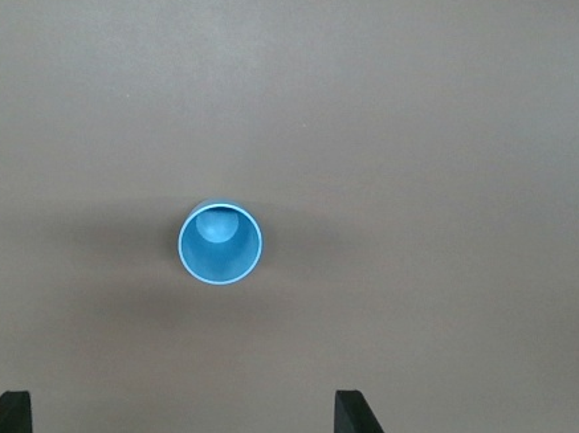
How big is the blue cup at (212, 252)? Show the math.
Actual span ≈ 9.1 cm
Endpoints: (195, 277), (244, 209)
Span in pixels = √((244 - 195)² + (277 - 209)²) = 84 px
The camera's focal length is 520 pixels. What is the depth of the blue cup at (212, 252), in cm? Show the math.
Distance = focal length × actual span / span in pixels = 520 × 9.1 / 84 = 56.3 cm
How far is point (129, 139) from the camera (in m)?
0.559
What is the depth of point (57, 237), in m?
0.579
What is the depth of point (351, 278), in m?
0.606
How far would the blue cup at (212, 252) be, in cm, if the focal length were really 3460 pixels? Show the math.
Distance = focal length × actual span / span in pixels = 3460 × 9.1 / 84 = 374.8 cm
